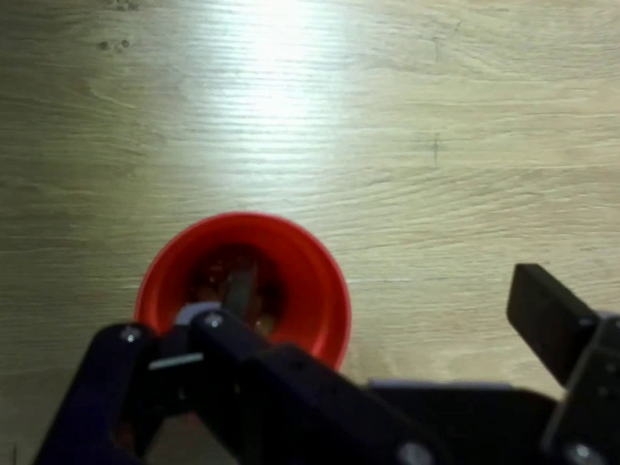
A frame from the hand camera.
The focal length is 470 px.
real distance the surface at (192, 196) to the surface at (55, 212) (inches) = 3
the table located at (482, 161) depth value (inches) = 12
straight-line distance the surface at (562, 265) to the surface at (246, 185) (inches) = 8
